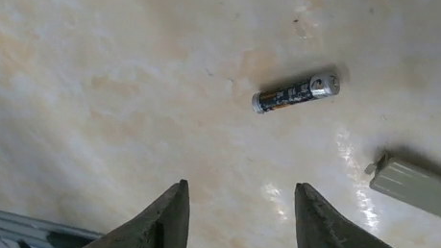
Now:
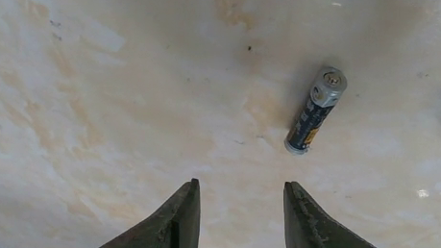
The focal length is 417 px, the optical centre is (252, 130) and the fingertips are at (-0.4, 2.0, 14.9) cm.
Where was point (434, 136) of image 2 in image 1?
[351, 155]
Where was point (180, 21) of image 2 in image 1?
out of view
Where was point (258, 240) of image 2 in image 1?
[132, 149]
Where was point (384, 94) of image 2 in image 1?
[350, 112]
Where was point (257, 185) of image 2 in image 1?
[185, 110]
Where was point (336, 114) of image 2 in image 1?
[308, 104]
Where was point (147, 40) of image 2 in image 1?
out of view
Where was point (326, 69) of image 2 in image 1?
[333, 73]
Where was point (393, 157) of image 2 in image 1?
[311, 152]
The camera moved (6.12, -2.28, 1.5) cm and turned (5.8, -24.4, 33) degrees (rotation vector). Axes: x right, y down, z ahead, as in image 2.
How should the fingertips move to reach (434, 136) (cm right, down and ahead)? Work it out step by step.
Match in image 1: (351, 155)
Lens distortion: small
Corrected for the turn = (351, 155) rotated by (-5.8, 24.4, -33) degrees = (575, 76)
Shift in x = 575 - 434 = 141 px
Pixels from centre = 575 - 252 = 323 px
Depth = (focal length * move right - pixels from centre * move ahead) / shift = (417 * 6.12 - 323 * 1.5) / 141 = (2552.04 - 484.5) / 141 = 2067.54 / 141 = 14.7 cm
Right of the camera = (x - centre x) * depth / focal length = (434 - 252) * 14.7 / 417 = 6.4 cm
Down from the camera = (y - centre y) * depth / focal length = (136 - 130) * 14.7 / 417 = 0.2 cm
Offset = (right, down, depth) - fingertips = (6.4, 0.2, 14.7) - (-0.4, 2.0, 14.9) = (6.8, -1.8, -0.2) cm
Would closing now pinch that exact spot? no
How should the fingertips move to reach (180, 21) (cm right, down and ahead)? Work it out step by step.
Match in image 1: out of view, so can't triangulate
Depth ≈ 13.8 cm
Right of the camera = (x - centre x) * depth / focal length = (180 - 252) * 13.8 / 417 = -2.4 cm
Down from the camera = (y - centre y) * depth / focal length = (21 - 130) * 13.8 / 417 = -3.6 cm
Offset = (right, down, depth) - fingertips = (-2.4, -3.6, 13.8) - (-0.4, 2.0, 14.9) = (-2.0, -5.6, -1.1) cm
Would closing now pinch that exact spot? no
